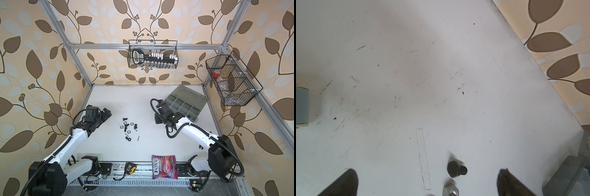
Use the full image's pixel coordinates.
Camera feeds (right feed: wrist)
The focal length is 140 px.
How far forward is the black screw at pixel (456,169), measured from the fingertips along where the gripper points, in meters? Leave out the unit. 0.094
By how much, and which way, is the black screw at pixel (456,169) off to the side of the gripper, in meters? 0.047 to the right
